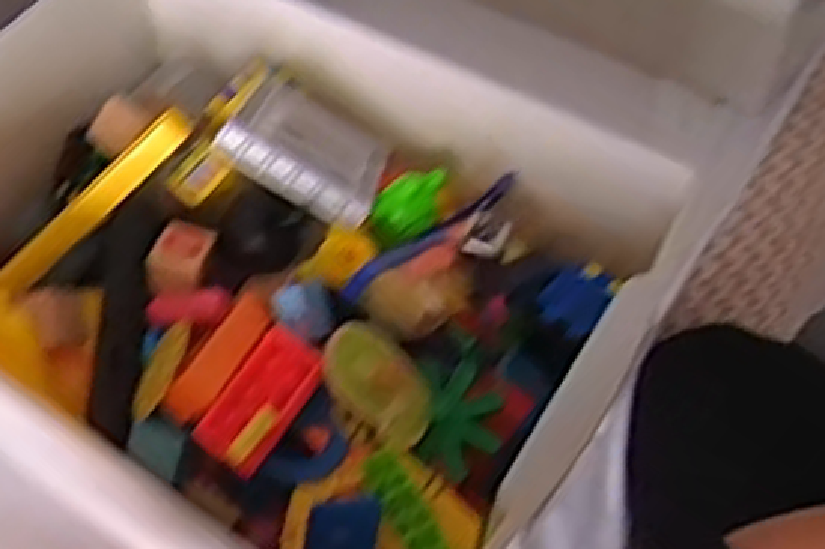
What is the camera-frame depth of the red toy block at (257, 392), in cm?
55.1
